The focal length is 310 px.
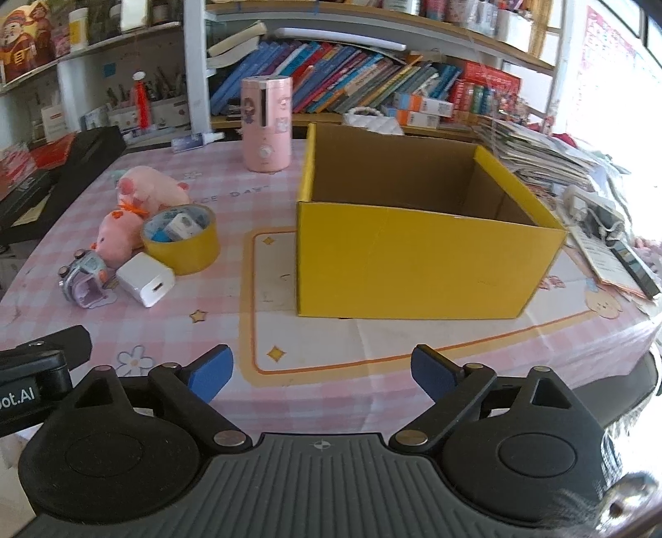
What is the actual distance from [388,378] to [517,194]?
24.5 cm

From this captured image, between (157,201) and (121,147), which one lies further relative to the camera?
(121,147)

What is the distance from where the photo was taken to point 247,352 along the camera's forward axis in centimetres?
25.2

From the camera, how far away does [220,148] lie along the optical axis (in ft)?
1.98

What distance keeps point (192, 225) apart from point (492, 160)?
1.237 ft

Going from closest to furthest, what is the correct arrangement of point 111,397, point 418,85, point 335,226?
point 111,397 < point 335,226 < point 418,85

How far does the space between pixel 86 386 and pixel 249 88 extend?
1.572ft

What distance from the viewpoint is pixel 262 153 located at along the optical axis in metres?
0.48

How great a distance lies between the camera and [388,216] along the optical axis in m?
0.21

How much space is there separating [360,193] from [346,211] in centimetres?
23.6

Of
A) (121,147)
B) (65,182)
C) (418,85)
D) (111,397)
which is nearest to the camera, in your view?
(111,397)

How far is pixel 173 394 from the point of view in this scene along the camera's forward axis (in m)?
0.07

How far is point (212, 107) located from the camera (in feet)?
2.14

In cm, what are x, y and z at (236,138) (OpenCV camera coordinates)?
(-19.4, -32.1, 65.4)

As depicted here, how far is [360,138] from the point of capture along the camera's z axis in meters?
0.37

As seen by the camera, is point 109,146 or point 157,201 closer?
point 157,201

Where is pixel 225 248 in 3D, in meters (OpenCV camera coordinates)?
(-0.111, -0.032, 0.352)

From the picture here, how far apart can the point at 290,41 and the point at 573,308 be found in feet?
2.56

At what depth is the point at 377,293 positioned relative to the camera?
0.26 m

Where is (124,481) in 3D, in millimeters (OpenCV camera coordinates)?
(-35, 37, 38)

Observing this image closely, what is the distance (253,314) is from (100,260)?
0.617 ft

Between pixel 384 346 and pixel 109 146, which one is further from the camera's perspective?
pixel 109 146

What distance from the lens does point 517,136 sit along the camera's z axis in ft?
1.66
